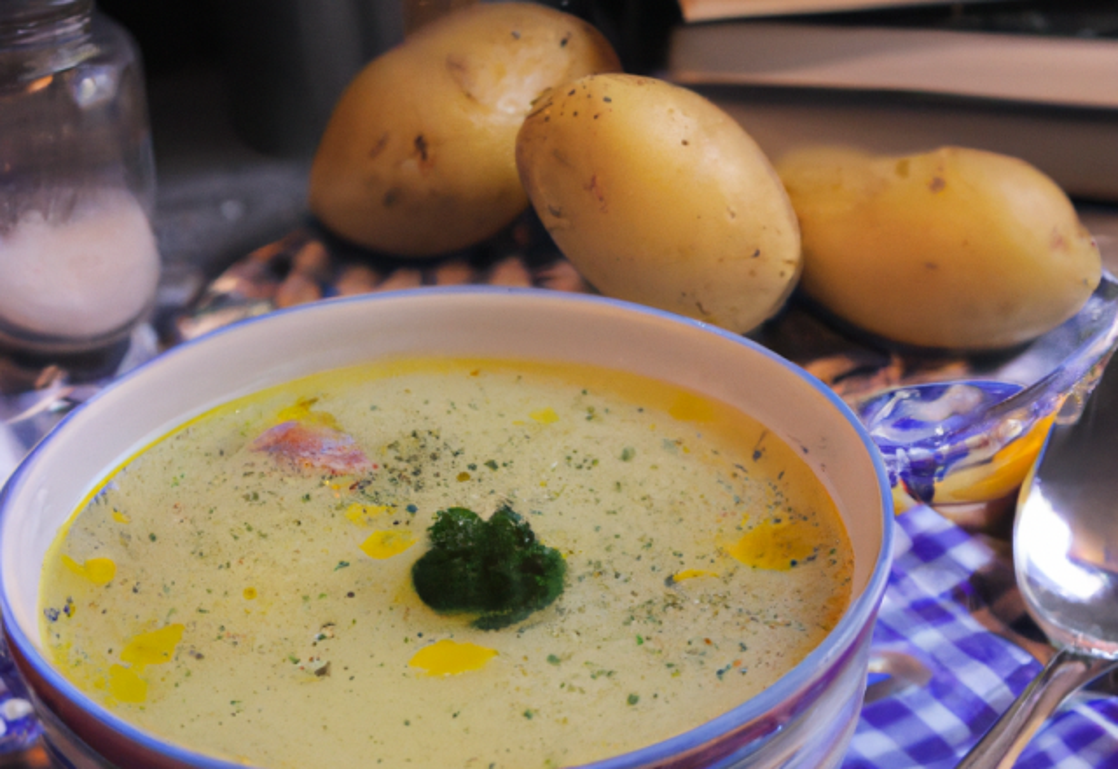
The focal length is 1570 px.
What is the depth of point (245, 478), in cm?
28.3
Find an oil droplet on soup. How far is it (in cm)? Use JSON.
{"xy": [451, 658], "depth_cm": 24.6}
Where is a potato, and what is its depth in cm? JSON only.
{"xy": [938, 245], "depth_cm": 39.6}
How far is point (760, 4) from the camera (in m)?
0.450
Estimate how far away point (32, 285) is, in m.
0.408
